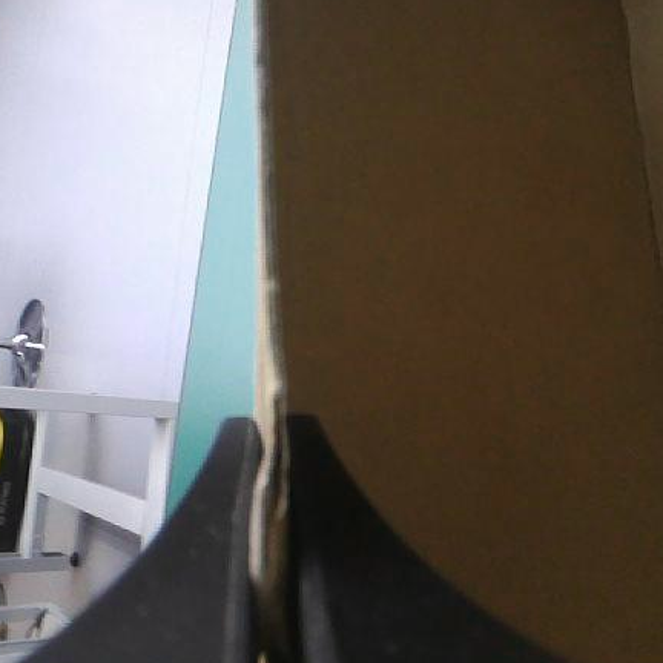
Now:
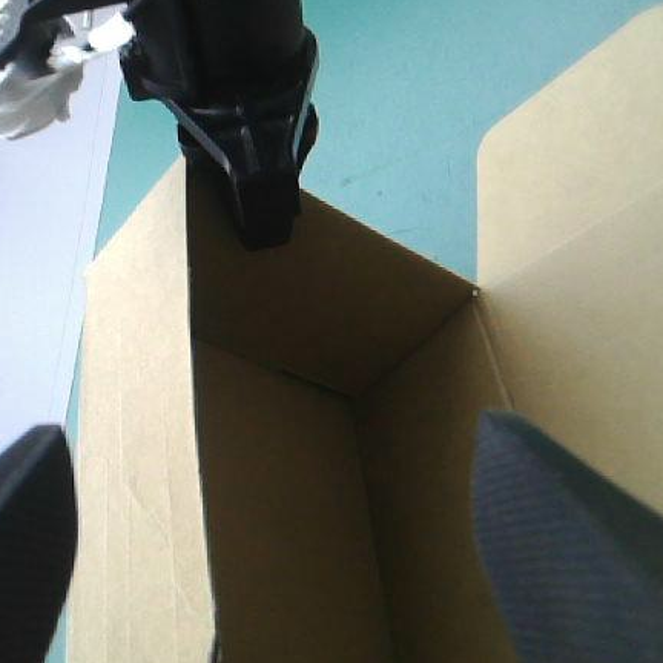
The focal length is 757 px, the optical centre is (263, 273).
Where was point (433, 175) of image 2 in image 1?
out of view
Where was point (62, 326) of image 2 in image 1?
[206, 48]
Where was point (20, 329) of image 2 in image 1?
[164, 53]
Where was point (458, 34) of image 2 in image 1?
out of view
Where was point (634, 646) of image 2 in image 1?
on the gripper
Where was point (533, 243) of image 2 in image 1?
out of view
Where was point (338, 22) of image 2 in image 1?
out of view
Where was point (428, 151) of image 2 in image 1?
out of view
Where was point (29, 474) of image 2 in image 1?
on the gripper
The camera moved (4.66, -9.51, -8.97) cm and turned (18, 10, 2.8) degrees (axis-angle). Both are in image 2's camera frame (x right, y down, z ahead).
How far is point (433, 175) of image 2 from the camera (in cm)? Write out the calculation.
In image 1: out of view, so can't triangulate
Estimated depth ≈ 44.4 cm
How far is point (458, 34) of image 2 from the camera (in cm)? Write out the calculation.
In image 1: out of view, so can't triangulate
Estimated depth ≈ 47.3 cm
